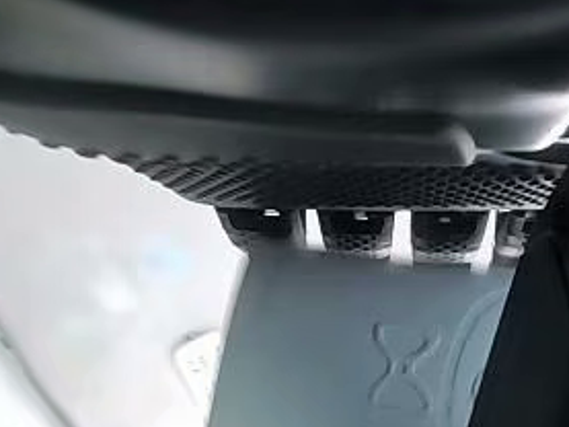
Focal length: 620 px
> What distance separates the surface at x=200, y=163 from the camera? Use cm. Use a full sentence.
The surface at x=200, y=163 sits 8.0 cm from the camera.
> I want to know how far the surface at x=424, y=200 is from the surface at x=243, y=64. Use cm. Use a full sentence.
The surface at x=243, y=64 lies at a distance from the surface at x=424, y=200 of about 4.2 cm.
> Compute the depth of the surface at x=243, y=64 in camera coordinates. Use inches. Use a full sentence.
Looking through the camera, the surface at x=243, y=64 is about 2.2 in away.
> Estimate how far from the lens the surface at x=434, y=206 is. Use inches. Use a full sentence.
The surface at x=434, y=206 has a depth from the camera of 3.6 in.
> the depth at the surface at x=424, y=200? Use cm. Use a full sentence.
Relative to the camera, the surface at x=424, y=200 sits at a depth of 8.9 cm.
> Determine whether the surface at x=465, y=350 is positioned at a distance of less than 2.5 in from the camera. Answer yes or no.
No.
